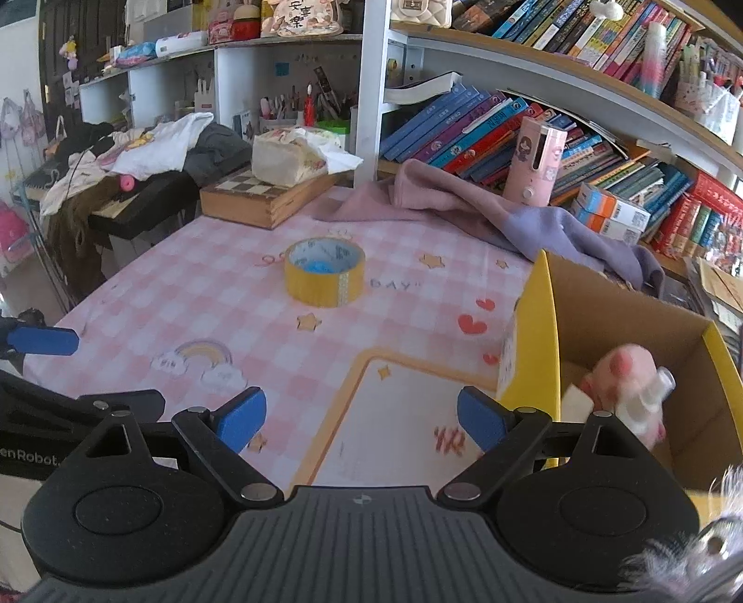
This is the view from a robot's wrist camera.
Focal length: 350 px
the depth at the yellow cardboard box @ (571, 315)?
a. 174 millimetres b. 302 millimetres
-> b
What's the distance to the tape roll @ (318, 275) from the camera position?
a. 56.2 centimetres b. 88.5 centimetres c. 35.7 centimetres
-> c
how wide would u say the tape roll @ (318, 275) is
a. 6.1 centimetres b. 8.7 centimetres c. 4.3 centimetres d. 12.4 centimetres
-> b
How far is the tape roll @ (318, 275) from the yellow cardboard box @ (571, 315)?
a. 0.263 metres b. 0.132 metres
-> a
